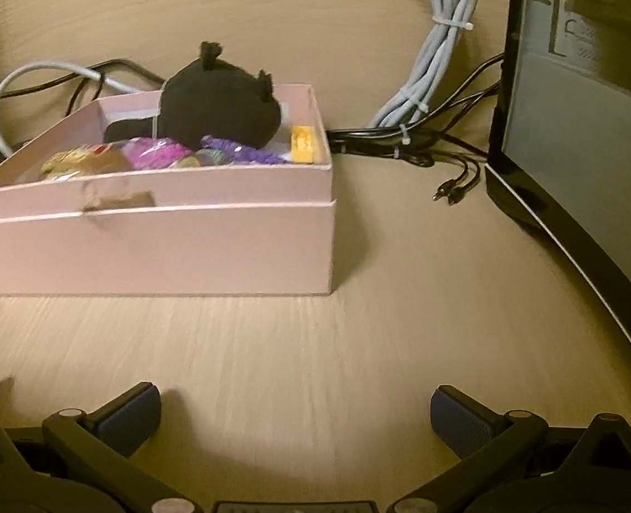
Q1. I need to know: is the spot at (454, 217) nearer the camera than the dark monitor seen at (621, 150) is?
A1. No.

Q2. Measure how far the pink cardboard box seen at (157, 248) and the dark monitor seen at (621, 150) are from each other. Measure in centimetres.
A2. 24 centimetres.

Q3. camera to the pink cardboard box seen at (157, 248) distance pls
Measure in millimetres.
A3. 175 millimetres.

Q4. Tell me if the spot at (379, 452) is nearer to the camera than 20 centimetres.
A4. Yes.

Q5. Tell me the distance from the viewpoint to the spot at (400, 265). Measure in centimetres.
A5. 23 centimetres.

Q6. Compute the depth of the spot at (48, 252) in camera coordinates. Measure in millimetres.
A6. 172 millimetres.

